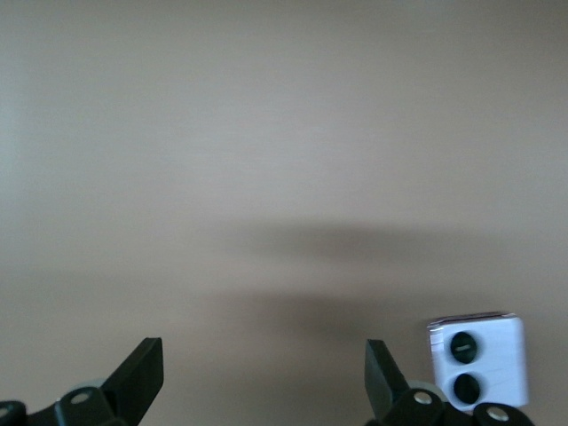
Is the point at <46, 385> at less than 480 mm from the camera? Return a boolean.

true

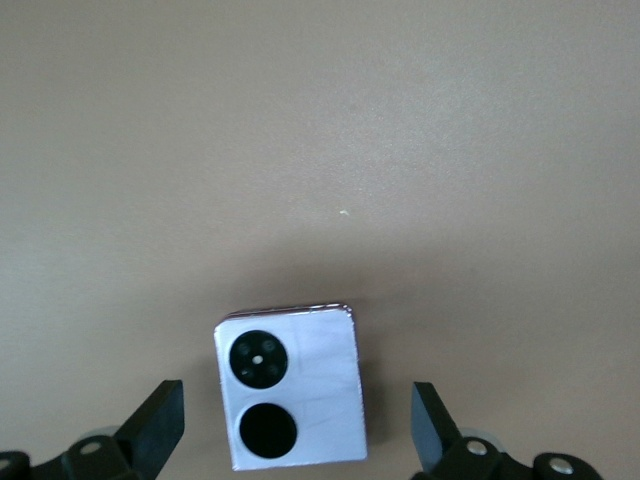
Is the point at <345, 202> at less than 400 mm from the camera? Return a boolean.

true

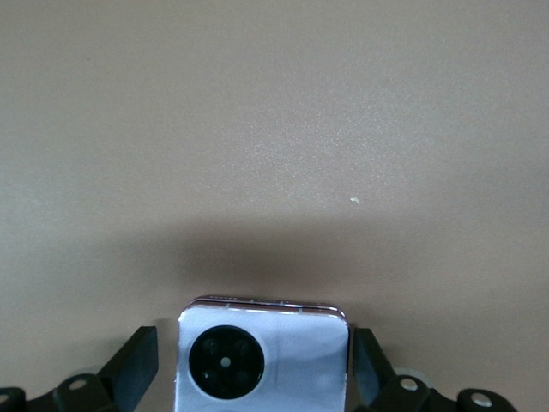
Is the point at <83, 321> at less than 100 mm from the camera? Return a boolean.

false

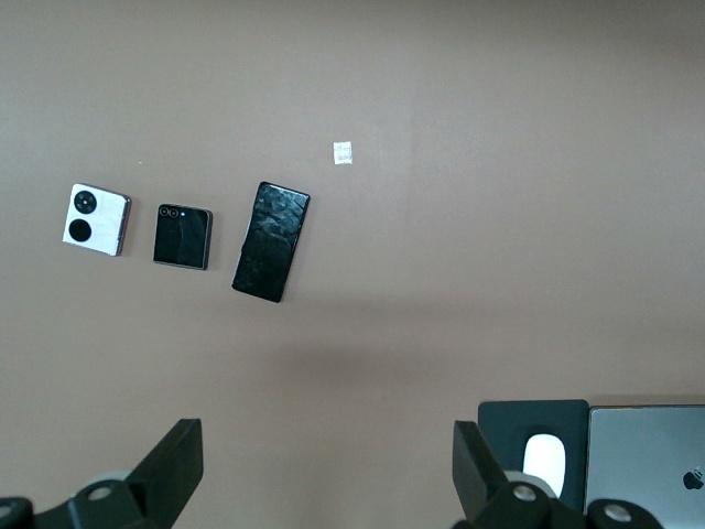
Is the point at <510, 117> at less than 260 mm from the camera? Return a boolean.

false

